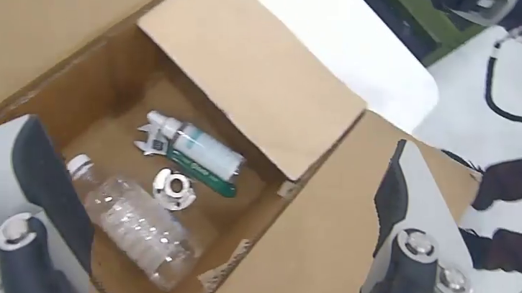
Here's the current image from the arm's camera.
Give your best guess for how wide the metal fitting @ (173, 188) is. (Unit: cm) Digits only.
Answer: 5.8
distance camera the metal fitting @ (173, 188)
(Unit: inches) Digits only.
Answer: 17.5
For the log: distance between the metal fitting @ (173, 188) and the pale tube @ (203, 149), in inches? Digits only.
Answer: 2.5
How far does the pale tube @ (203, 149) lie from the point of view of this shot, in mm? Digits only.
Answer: 443
